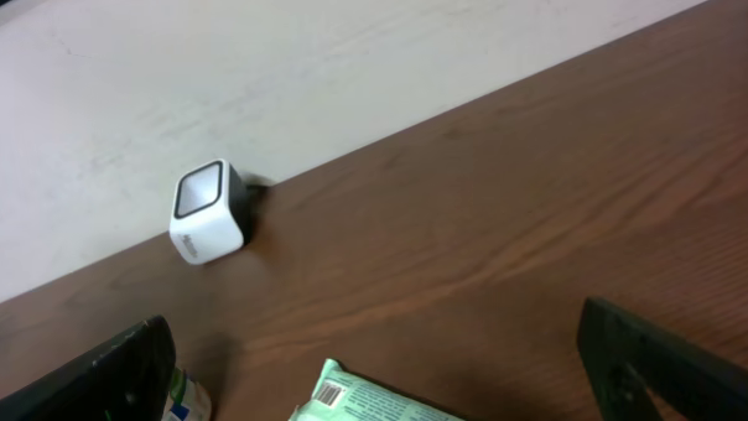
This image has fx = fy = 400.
Operator: how much sideways and how much vertical for the gripper to target the teal pack
Report lengths in meters. A rough figure will do.
Robot: left: 0.01 m, then down: 0.15 m
Operator: How far does the TCP still need to travel forward to reach the level of the teal pack? Report lengths in meters. A rough figure will do.
Robot: roughly 0.10 m
